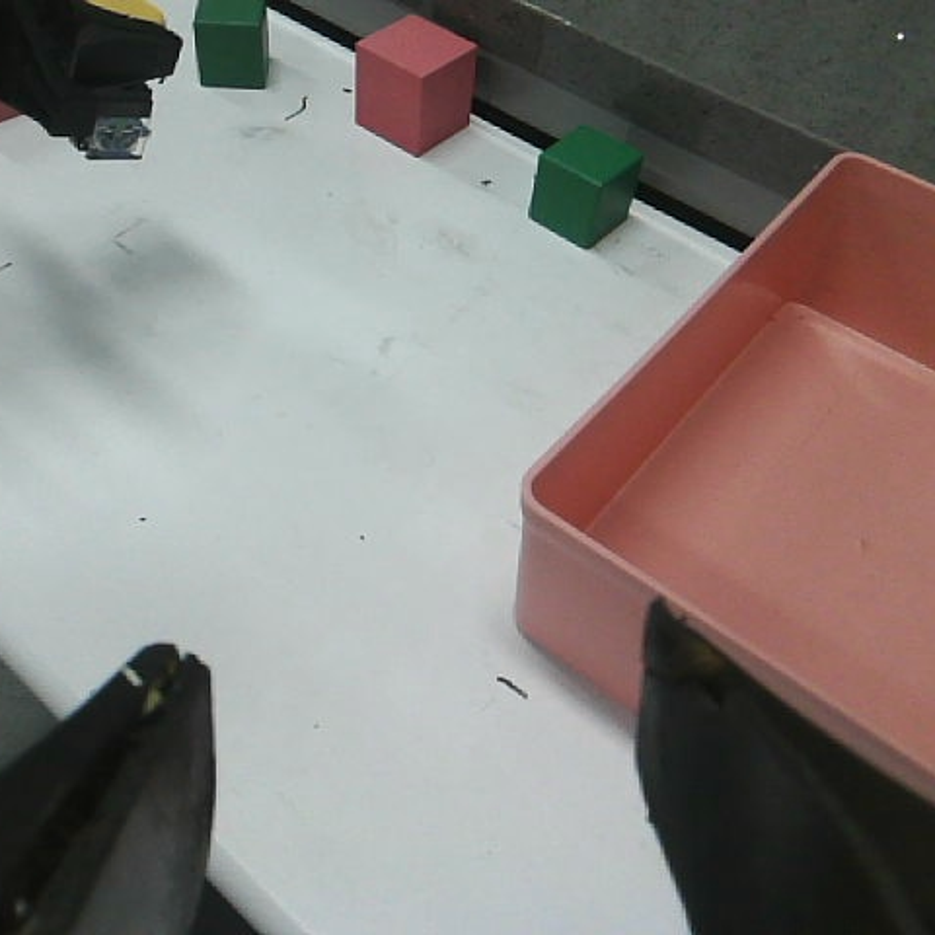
lateral correction for the pink bin at (x=807, y=472) ... right by 20.7 centimetres
TCP to the pink bin at (x=807, y=472) along tool axis ... 37.2 centimetres
